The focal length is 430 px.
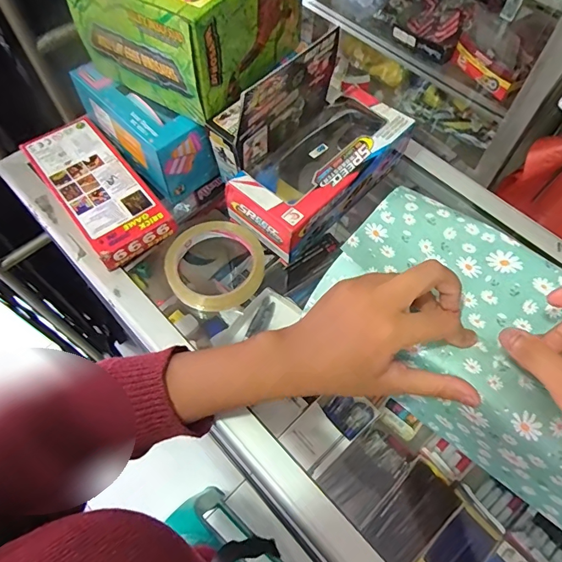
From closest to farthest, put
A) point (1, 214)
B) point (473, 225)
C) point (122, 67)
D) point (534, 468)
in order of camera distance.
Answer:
point (534, 468), point (473, 225), point (122, 67), point (1, 214)

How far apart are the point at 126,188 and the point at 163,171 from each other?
4.6cm

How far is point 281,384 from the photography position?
292 millimetres

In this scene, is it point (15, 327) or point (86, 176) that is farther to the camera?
point (15, 327)

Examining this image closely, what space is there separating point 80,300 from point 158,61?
0.71 metres

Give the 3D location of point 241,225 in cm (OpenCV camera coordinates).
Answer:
(-4.1, -5.6, 43.8)

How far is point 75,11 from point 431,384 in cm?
42.6

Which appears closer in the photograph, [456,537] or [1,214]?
[456,537]

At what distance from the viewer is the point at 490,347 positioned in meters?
0.29

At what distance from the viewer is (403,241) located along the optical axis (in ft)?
1.09

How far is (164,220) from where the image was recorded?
1.389ft

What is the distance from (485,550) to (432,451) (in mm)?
114

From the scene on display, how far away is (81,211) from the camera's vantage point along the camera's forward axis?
0.42 metres

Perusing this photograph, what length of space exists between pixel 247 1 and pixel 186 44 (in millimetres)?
73

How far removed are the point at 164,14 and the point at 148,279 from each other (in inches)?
15.94

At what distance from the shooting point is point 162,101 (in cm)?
42.1

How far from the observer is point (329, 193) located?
1.321ft

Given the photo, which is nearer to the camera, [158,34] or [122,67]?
[158,34]

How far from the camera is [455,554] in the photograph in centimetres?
48.9

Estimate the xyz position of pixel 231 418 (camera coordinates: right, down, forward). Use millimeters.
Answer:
(-41, 115, 361)

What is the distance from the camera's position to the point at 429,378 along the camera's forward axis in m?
0.28

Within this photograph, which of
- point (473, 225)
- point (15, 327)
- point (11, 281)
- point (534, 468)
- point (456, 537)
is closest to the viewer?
point (534, 468)

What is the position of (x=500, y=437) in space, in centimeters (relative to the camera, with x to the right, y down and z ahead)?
(14.6, 10.4, 28.6)
